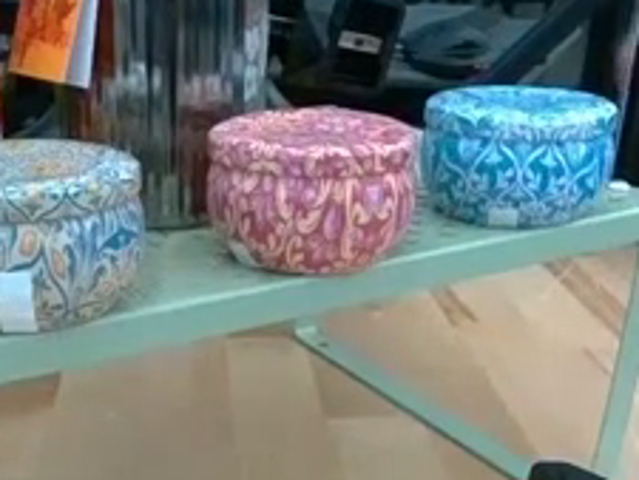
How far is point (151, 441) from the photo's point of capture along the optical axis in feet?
1.42

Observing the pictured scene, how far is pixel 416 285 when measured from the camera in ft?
0.97

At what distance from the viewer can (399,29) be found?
59.6 centimetres

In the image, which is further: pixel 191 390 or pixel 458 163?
pixel 191 390

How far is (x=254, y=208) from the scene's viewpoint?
0.858 ft

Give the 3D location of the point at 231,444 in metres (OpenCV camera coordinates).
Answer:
(-0.042, 0.098, 0.437)

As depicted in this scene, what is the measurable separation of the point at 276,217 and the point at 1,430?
0.24 metres

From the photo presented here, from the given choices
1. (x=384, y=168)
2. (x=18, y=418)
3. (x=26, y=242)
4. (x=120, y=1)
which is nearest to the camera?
(x=26, y=242)

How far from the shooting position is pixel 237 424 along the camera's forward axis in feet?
1.50

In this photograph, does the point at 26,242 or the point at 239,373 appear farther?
the point at 239,373

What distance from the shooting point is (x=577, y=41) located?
0.83 m

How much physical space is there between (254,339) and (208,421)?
101 mm

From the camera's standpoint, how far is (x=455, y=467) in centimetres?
43.4

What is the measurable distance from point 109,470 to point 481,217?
0.20 metres

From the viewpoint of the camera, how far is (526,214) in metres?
0.32

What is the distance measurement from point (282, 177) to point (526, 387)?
30.3 centimetres

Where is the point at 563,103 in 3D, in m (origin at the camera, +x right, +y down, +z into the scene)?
(0.079, -0.044, 0.331)

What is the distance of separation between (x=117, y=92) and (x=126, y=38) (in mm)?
17

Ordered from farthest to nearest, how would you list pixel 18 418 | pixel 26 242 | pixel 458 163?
pixel 18 418 > pixel 458 163 > pixel 26 242

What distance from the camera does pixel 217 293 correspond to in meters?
0.26

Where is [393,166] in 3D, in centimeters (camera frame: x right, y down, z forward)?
(1.9, -2.0, 26.5)

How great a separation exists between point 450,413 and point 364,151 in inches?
9.98

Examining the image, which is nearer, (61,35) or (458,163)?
(61,35)
